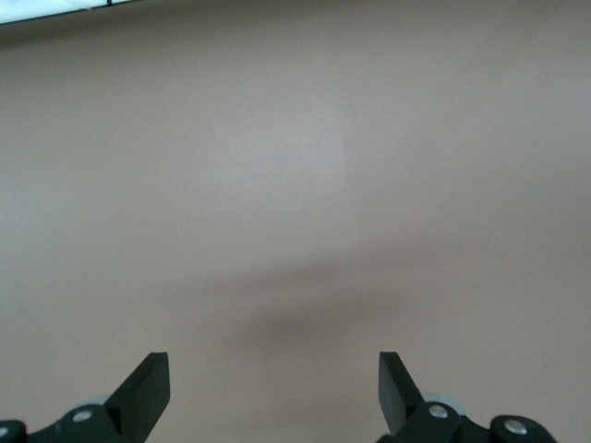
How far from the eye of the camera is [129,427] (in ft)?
0.391

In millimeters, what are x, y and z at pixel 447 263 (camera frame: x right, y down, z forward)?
(242, 62, 579)

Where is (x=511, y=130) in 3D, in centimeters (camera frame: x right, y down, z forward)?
(33.7, -15.0, 56.2)

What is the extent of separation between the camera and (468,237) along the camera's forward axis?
576 mm

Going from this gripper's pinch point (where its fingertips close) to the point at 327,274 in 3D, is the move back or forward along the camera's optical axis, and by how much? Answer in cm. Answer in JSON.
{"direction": "forward", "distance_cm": 41.8}

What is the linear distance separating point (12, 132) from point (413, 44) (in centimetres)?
65.4

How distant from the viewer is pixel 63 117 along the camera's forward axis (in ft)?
1.873

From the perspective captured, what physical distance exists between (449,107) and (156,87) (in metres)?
0.464

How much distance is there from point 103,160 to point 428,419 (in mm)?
611

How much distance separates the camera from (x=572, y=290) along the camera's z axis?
58.1 cm

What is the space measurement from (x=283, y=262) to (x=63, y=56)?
0.480m

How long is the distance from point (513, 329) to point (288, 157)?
0.463 meters

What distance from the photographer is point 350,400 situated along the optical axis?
0.598 metres

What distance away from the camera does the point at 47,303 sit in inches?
23.40

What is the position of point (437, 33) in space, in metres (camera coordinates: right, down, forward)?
(0.216, -0.298, 0.551)

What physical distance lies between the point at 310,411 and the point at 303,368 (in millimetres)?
75

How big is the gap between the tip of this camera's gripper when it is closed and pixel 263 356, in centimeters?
46.0

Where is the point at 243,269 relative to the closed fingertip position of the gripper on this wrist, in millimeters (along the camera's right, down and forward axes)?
(-79, 9, 421)

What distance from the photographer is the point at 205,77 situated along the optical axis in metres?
0.562

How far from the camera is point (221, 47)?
559 millimetres

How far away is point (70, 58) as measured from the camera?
0.564 meters

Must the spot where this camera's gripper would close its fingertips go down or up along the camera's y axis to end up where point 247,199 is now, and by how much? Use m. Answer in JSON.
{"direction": "up", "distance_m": 0.104}
